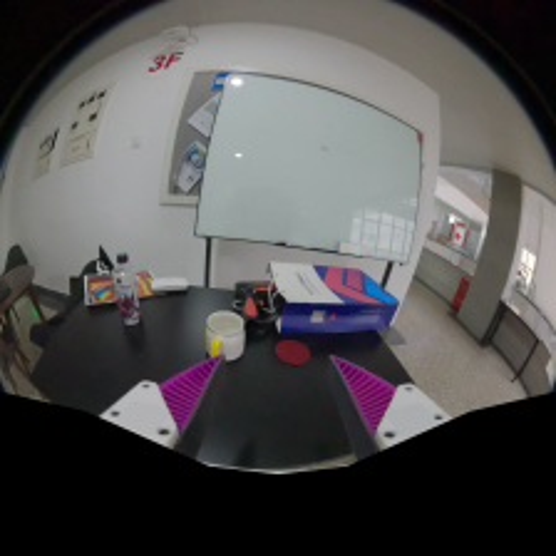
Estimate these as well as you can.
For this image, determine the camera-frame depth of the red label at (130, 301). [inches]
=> 17.5 in
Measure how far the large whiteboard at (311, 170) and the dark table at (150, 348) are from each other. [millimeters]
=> 960 mm
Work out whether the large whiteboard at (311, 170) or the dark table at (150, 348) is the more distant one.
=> the large whiteboard
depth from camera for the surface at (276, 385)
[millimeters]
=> 417 mm
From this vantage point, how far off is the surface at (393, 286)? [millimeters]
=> 1798 mm
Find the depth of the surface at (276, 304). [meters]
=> 0.632 m
